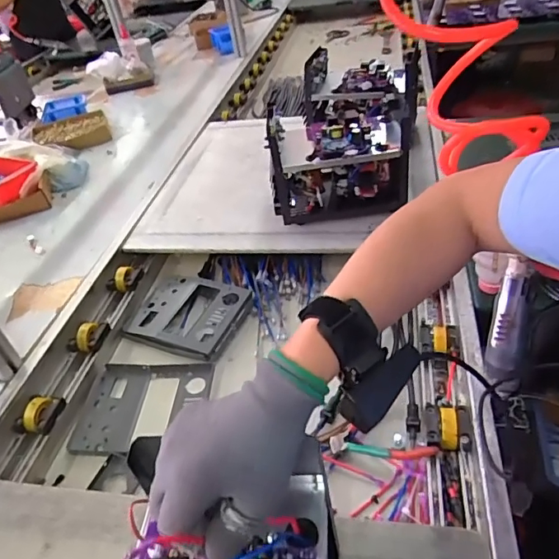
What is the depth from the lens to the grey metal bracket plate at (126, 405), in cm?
74.4
